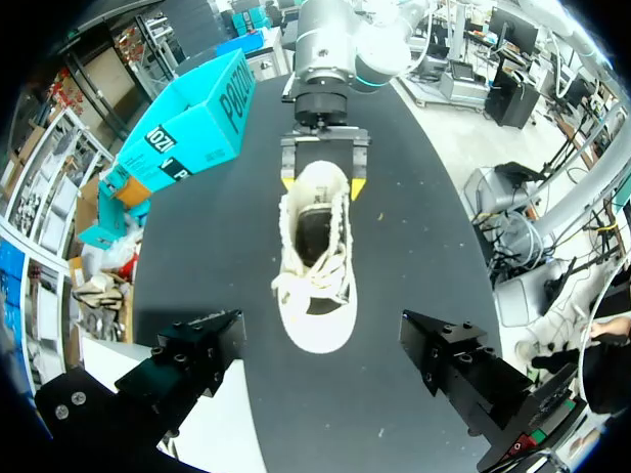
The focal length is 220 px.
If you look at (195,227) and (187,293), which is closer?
(187,293)

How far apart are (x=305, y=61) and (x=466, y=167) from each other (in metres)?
1.410

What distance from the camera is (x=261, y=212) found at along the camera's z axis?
1.183ft

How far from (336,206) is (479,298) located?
249 millimetres

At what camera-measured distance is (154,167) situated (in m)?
0.382

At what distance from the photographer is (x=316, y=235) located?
0.795 feet

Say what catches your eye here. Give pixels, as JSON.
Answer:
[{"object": "laces", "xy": [296, 287]}]

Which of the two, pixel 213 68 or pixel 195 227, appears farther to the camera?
pixel 213 68

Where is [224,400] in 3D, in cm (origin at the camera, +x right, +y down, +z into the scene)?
(-13.1, 23.1, 22.1)

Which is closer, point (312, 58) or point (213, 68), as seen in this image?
point (312, 58)

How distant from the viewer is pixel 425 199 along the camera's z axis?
1.045ft

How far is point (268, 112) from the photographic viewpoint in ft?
1.611

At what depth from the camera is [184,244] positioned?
36.7 cm

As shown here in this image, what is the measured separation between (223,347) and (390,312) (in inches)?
9.36

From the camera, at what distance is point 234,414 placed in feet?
0.683

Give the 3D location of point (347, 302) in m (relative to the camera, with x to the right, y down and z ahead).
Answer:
(0.035, 0.073, 0.231)

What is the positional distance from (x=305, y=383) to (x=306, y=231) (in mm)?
201

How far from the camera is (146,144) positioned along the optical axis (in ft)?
1.054
